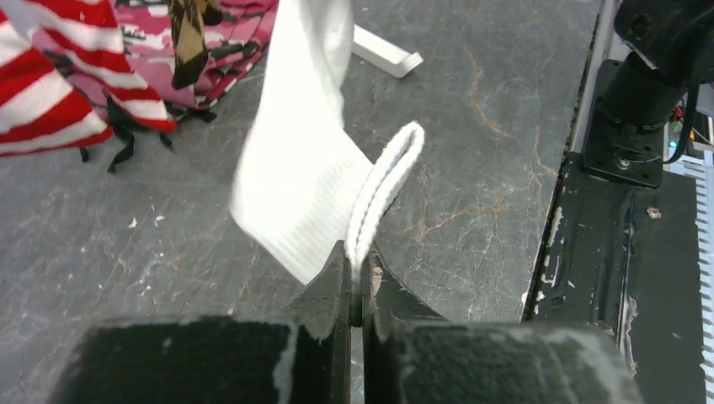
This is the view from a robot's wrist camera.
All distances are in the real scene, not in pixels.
The distance from the point at (305, 232) to the point at (616, 158) is 34.3 cm.
From the look of it, the point at (25, 188) is 37.8 cm from the camera.
For the point at (255, 167) versus the point at (641, 256), closer to the camera is the point at (255, 167).
Comparing the point at (305, 232) with the point at (204, 217), the nearer to the camera is the point at (305, 232).
